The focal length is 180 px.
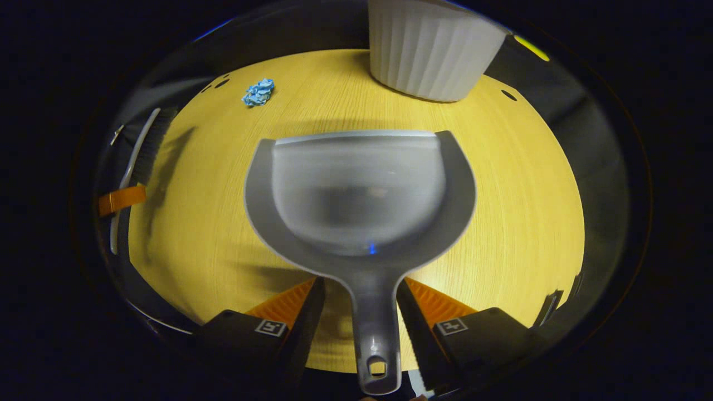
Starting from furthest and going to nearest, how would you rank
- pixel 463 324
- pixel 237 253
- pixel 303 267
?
pixel 237 253 > pixel 303 267 > pixel 463 324

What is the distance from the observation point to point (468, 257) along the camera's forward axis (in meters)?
0.15

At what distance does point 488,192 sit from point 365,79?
0.28m

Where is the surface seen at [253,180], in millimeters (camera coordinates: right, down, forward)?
(-98, -26, 145)

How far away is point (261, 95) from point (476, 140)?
33.8 centimetres

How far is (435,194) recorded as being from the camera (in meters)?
0.17

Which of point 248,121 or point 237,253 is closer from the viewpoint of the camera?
point 237,253

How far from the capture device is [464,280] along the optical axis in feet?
0.47

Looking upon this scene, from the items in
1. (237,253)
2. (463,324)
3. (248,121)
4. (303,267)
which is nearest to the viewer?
(463,324)

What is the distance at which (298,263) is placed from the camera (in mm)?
115

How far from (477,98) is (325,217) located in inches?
14.55

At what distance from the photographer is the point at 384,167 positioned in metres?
0.18

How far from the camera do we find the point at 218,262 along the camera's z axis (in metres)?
0.15

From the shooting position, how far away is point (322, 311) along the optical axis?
138 millimetres

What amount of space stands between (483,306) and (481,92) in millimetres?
432

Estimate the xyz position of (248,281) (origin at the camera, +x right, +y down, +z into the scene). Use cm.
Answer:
(-11.6, 9.2, 14.7)

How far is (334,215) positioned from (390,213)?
0.173 ft

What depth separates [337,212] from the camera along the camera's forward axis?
0.542ft

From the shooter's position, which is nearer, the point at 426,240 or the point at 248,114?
the point at 426,240

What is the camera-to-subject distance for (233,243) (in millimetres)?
159

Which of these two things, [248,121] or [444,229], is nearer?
[444,229]

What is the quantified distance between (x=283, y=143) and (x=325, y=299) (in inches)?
7.34

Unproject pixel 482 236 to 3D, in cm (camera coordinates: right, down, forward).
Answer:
(13.6, 4.0, 15.6)
